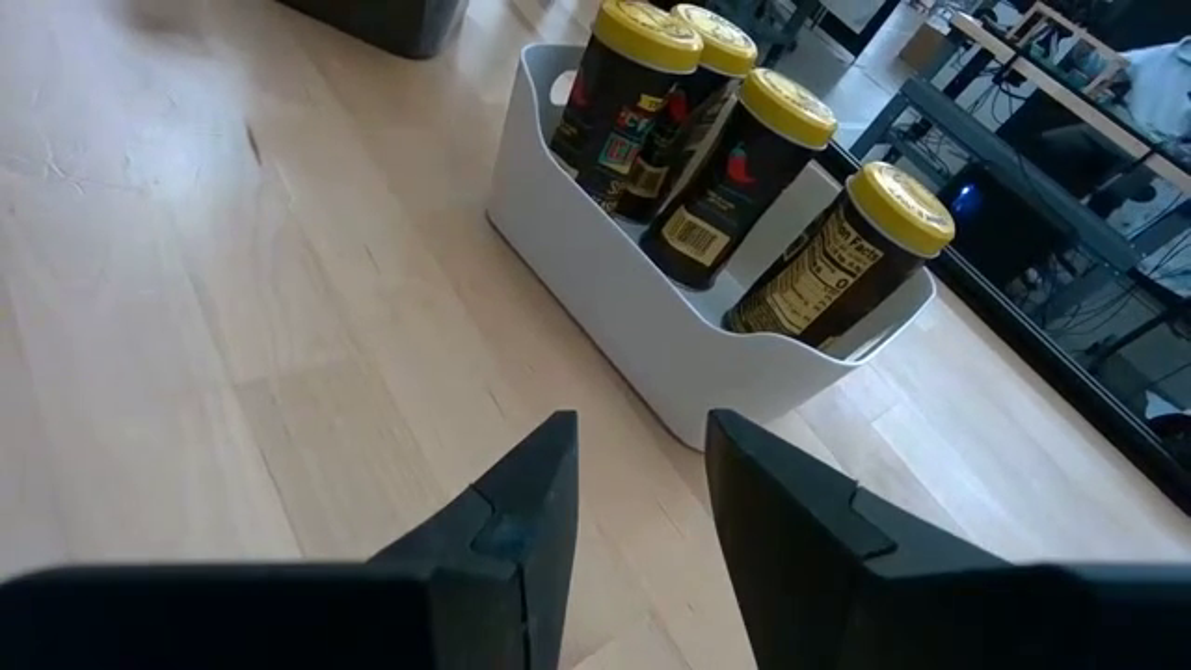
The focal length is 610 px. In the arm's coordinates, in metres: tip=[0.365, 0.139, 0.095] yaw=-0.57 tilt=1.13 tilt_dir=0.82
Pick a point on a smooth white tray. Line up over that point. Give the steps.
Smooth white tray: at (696, 369)
Spot straight below the gripper: (497, 621)
Error right in the image ≈ 0.062 m
Error up in the image ≈ 0.093 m
Image right, in the arm's axes = (cos(yaw), sin(yaw)) = (cos(-0.57), sin(-0.57)) = (0.842, -0.540)
Image up, in the arm's axes = (-sin(yaw), cos(yaw)) = (0.540, 0.842)
Move = error right · image right + error up · image up = 0.062 · (0.842, -0.540) + 0.093 · (0.540, 0.842) = (0.102, 0.045) m
New position = tip + move = (0.365, 0.139) + (0.102, 0.045) = (0.467, 0.184) m
Distance to move = √(0.102² + 0.045²) = 0.111 m
Lined up already (within 0.02 m)? 0.111 ≥ 0.02, so no
